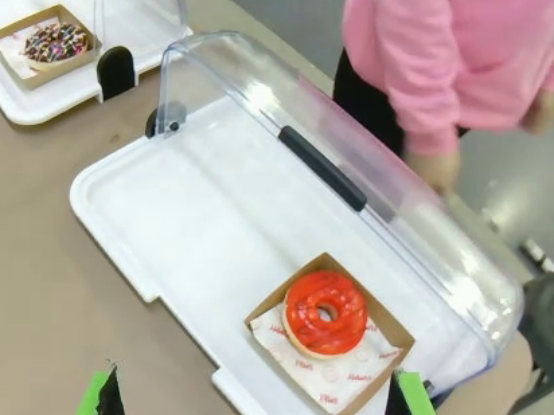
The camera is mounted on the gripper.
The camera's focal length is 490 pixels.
**Question:** Would you say the red-glazed donut at (326, 312) sits under 0.25 m away from the camera?
**Answer:** nope

**Question:** How far does the person at (472, 24) lie from the point of view of this shot? Tell me briefly.
**Answer:** Estimated at 0.568 m.

**Question:** Does point (45, 128) fall at a range of less than 0.8 m from the camera?
**Answer:** yep

**Question:** Which one's nearer, point (70, 58) or point (226, 7)? Tell me briefly.
**Answer:** Point (70, 58), I think.

**Question:** ok so point (8, 165) and point (109, 340), which one is further away from the camera in this shot
Tell me briefly.
**Answer:** Point (8, 165), by depth.

**Question:** For this image, determine the depth of point (31, 19). Tell me briefly.
**Answer:** It's 0.660 m away.

**Question:** What depth would a depth sensor at the camera report for point (120, 192)? Tell me briefly.
**Answer:** 0.548 m from the camera.

